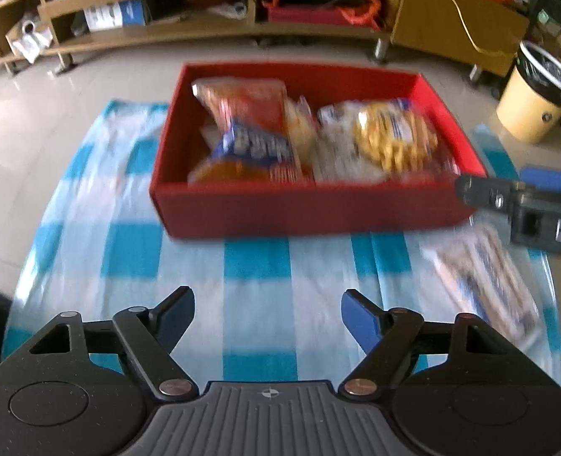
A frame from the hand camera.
What depth does the camera see point (375, 78) at? Roughly is fine. Answer in a sentence.

In camera coordinates, point (375, 78) has a depth of 33 centimetres.

What depth does the camera see point (277, 196) at? Roughly is fine. Answer in a sentence.

In camera coordinates, point (277, 196) has a depth of 22 centimetres.

What depth does the camera see point (312, 191) at? Roughly is fine. Answer in a sentence.

In camera coordinates, point (312, 191) has a depth of 21 centimetres.

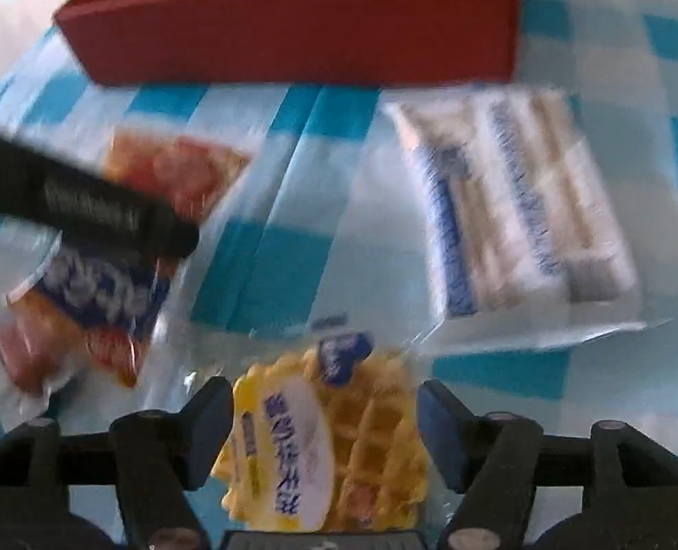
What depth does the camera see point (596, 323) at? Roughly is fine. Answer in a sentence.

In camera coordinates, point (596, 323) has a depth of 18 centimetres.

What depth does the camera see point (479, 389) at? Roughly is fine. Answer in a sentence.

In camera coordinates, point (479, 389) has a depth of 19 centimetres.

What depth does the camera see point (380, 535) at? Roughly is fine. Answer in a sentence.

In camera coordinates, point (380, 535) has a depth of 6 centimetres.

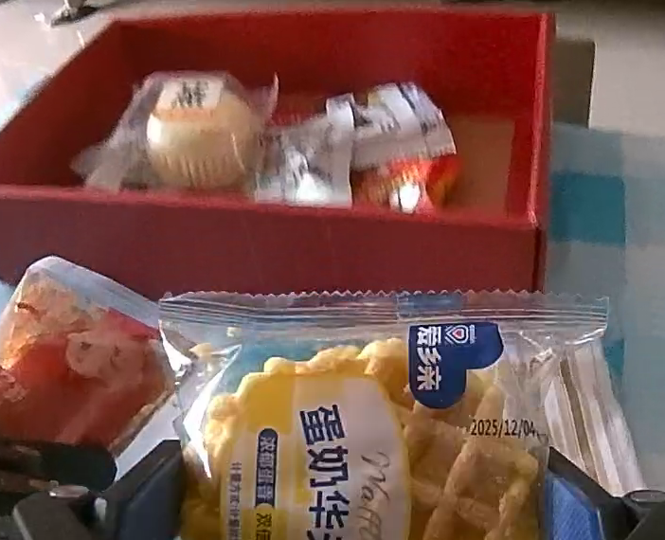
What depth does the camera see point (397, 131) at? Roughly is fine. Answer in a sentence.

In camera coordinates, point (397, 131) has a depth of 36 centimetres.

What depth does the camera see point (118, 445) at? Roughly is fine. Answer in a sentence.

In camera coordinates, point (118, 445) has a depth of 21 centimetres.

What depth does the camera see point (625, 327) at? Roughly is fine. Answer in a sentence.

In camera coordinates, point (625, 327) has a depth of 29 centimetres.

